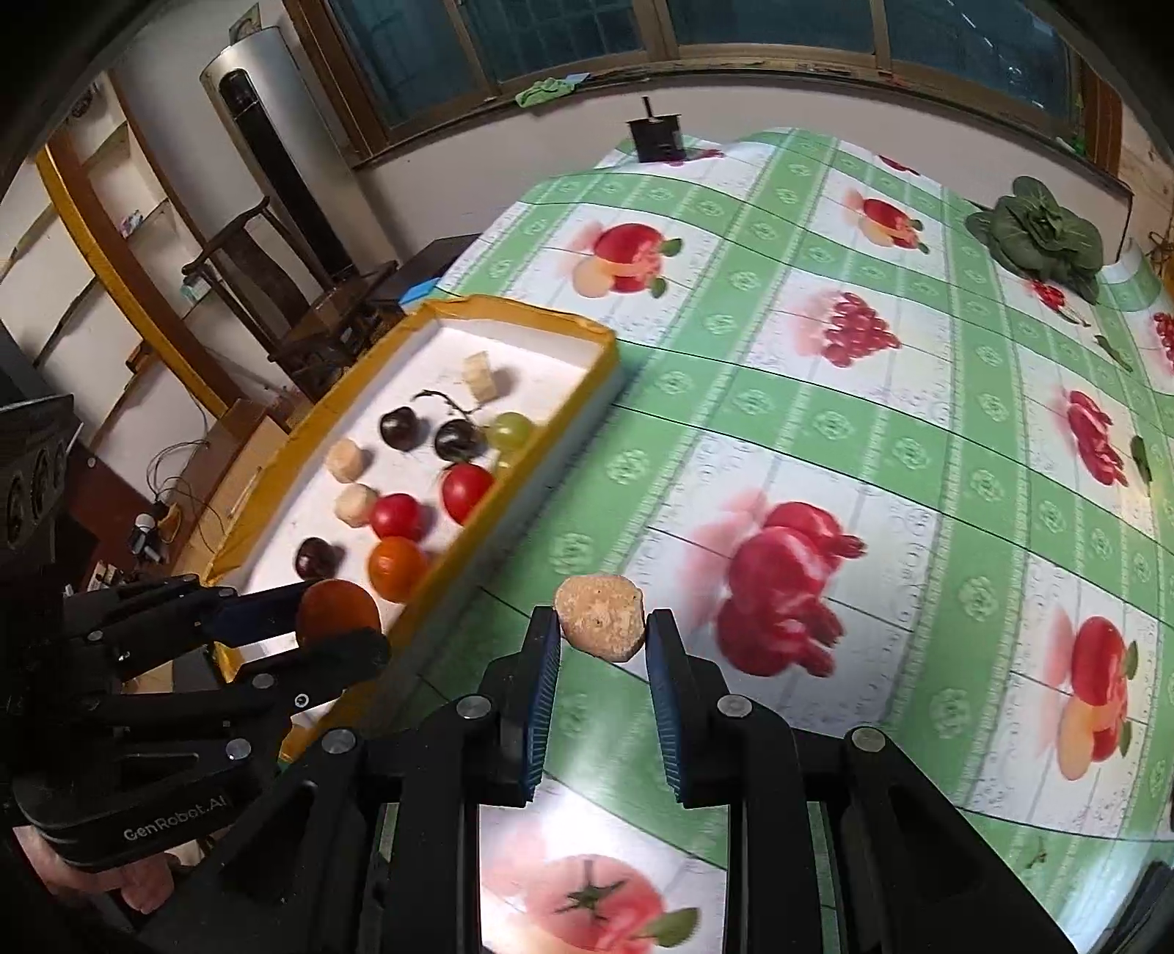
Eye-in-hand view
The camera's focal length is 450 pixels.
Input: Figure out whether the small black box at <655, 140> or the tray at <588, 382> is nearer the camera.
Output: The tray.
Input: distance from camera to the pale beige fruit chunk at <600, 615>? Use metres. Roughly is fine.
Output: About 0.12 metres.
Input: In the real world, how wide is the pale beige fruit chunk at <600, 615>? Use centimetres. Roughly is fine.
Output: About 2 centimetres.
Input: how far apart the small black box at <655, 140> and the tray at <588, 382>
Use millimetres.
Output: About 376 millimetres.
